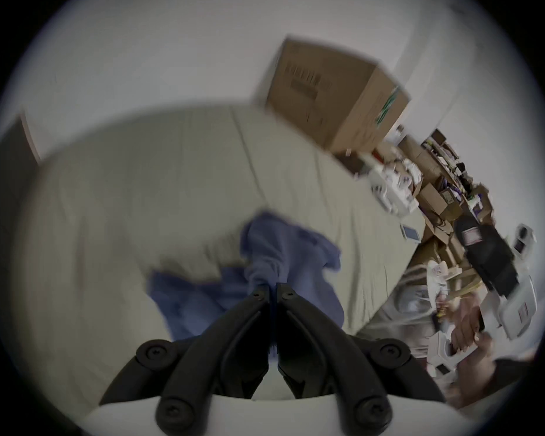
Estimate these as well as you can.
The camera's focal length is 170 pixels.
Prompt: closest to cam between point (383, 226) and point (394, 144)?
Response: Looking at point (383, 226) and point (394, 144), the camera sits closer to point (383, 226).

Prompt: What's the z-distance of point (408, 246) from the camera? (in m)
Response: Seen from the camera, point (408, 246) lies at a depth of 0.528 m.

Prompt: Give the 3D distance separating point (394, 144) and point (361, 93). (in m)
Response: As the crow flies, point (394, 144) to point (361, 93) is 1.037 m.

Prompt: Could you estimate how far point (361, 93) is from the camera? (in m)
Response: The camera sees point (361, 93) at a depth of 0.464 m.

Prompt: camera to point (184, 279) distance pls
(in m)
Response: Point (184, 279) lies at roughly 0.261 m from the camera.

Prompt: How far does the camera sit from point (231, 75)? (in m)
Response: Along the camera's viewing axis, point (231, 75) is 0.679 m out.

